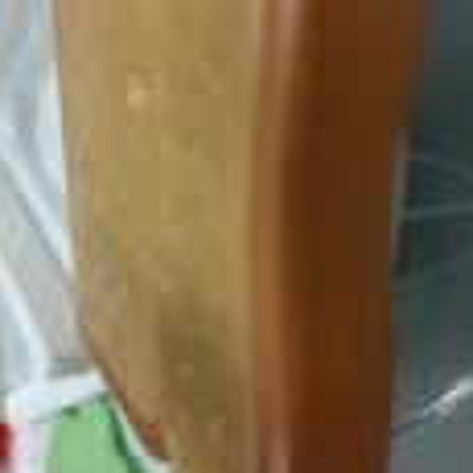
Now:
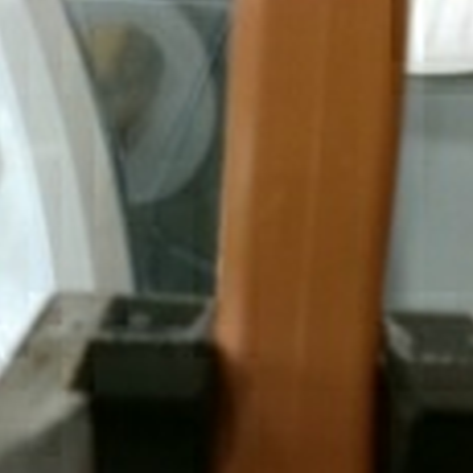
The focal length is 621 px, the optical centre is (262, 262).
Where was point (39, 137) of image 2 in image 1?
out of view
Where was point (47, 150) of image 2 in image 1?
out of view
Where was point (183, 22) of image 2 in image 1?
out of view
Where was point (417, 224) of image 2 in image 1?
out of view
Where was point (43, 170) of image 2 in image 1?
out of view
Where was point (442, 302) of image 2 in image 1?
out of view
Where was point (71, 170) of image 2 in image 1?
out of view
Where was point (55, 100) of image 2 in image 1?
out of view
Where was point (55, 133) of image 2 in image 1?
out of view
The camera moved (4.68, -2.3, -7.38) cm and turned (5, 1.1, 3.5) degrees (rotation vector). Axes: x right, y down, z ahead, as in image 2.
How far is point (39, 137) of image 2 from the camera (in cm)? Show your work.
Match in image 1: out of view, so can't triangulate
Depth ≈ 14.6 cm
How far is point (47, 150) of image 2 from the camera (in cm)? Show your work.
Match in image 1: out of view, so can't triangulate
Depth ≈ 14.6 cm
